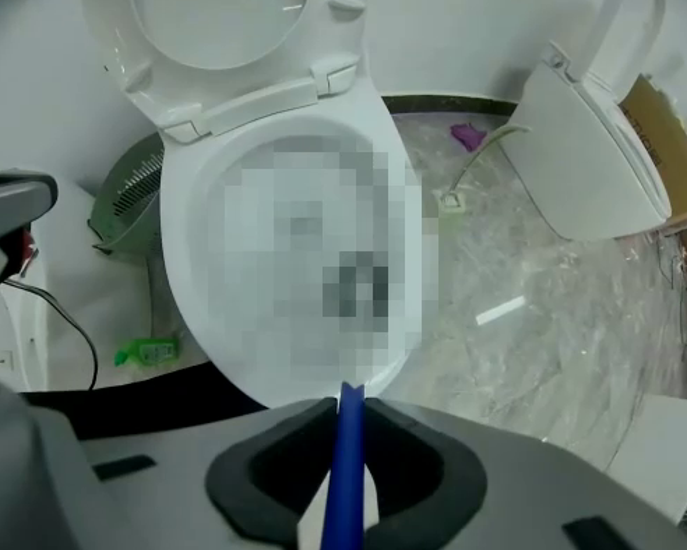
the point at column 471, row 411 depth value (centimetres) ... 52
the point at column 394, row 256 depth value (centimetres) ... 24
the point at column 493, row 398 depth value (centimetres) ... 53
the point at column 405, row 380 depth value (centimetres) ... 56
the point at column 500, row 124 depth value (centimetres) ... 81
